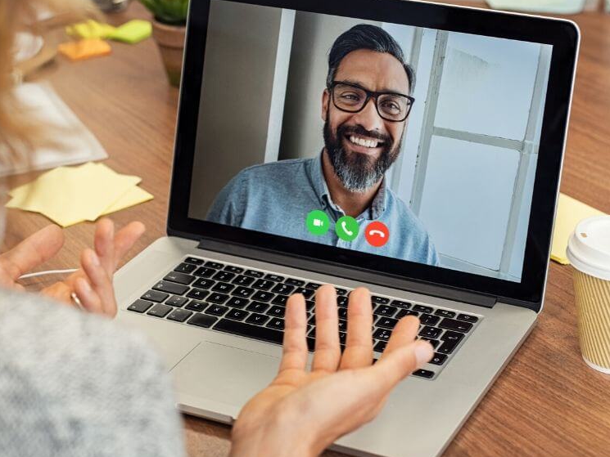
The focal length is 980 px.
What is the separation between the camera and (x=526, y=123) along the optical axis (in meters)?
0.93

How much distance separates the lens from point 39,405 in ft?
1.58

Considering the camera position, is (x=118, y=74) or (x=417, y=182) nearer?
(x=417, y=182)

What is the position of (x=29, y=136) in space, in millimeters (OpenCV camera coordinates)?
(-143, -48, 510)

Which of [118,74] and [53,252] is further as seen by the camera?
[118,74]

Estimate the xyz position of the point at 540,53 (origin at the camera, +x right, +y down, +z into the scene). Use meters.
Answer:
(0.22, -0.17, 0.92)

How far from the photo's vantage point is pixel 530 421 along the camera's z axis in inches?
32.3

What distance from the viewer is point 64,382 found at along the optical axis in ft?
1.61

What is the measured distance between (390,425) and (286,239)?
0.95ft

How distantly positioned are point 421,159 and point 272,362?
252 mm

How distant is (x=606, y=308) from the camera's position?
855 millimetres

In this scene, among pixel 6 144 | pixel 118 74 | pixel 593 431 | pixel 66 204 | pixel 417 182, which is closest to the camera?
pixel 6 144

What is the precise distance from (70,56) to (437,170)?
2.80 ft

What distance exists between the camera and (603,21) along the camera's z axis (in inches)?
67.3

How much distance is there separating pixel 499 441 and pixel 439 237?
24 cm

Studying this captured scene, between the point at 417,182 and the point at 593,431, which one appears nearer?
the point at 593,431

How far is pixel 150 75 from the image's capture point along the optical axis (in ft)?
5.06

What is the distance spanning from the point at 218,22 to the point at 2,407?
651 millimetres

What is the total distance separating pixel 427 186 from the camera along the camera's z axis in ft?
3.17

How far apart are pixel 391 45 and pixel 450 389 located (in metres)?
0.35

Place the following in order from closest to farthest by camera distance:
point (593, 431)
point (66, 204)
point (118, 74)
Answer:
point (593, 431) → point (66, 204) → point (118, 74)

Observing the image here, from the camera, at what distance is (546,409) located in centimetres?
84

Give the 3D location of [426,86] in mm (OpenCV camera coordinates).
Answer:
(119, -140, 962)
